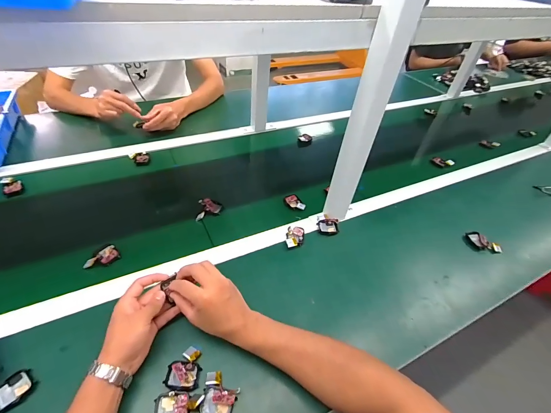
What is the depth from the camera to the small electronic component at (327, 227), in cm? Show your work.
Edge pixels: (317, 225), (338, 225)
Actual size across the line of sight ≈ 4.8 cm
Apparent size = 338 − 317 = 21 px
Focal length ≈ 280 px
Distance = focal length × actual size ÷ apparent size = 280 × 4.8 ÷ 21 = 64.0 cm
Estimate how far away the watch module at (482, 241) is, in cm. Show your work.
Edge pixels: (466, 233), (500, 253)
Actual size across the line of sight ≈ 9.1 cm
Apparent size = √((500 − 466)² + (253 − 233)²) = 39 px
Distance = focal length × actual size ÷ apparent size = 280 × 9.1 ÷ 39 = 65.3 cm
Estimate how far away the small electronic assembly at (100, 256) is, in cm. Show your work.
Edge pixels: (83, 268), (117, 248)
Actual size across the line of sight ≈ 7.6 cm
Apparent size = √((117 − 83)² + (268 − 248)²) = 39 px
Distance = focal length × actual size ÷ apparent size = 280 × 7.6 ÷ 39 = 54.6 cm
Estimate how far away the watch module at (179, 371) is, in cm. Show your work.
Edge pixels: (189, 346), (189, 391)
Actual size across the line of sight ≈ 6.7 cm
Apparent size = 391 − 346 = 45 px
Distance = focal length × actual size ÷ apparent size = 280 × 6.7 ÷ 45 = 41.7 cm
